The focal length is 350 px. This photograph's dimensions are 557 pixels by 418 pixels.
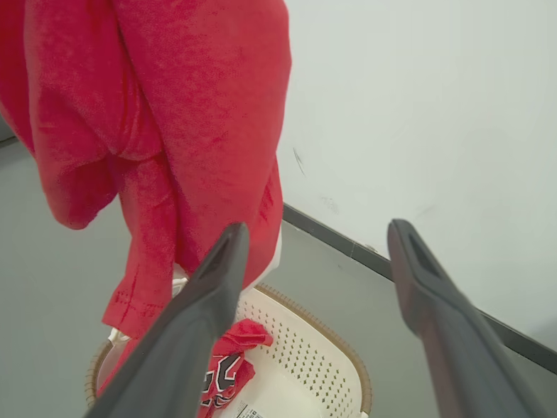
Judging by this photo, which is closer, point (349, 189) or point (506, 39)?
point (506, 39)

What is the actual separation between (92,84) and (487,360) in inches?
4.97

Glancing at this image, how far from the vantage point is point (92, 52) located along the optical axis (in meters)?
0.108

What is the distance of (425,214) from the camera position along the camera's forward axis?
560 millimetres

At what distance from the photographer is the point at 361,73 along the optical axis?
1.687 ft

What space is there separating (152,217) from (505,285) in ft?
1.873

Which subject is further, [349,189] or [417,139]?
[349,189]

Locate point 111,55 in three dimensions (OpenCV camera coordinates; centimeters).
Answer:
(-5.2, -4.8, 11.3)

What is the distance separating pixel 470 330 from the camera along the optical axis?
0.065 metres

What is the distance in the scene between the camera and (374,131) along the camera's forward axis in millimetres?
547

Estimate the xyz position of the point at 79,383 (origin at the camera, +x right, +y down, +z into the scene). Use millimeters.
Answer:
(-298, 262, 526)

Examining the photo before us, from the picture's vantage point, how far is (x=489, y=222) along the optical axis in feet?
1.620

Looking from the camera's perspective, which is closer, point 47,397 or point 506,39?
point 506,39

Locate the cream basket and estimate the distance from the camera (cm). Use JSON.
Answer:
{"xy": [313, 370], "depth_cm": 48.1}

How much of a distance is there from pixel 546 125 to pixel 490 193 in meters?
0.115

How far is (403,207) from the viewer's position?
22.91 inches

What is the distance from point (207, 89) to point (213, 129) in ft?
0.049

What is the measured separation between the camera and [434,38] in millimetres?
426
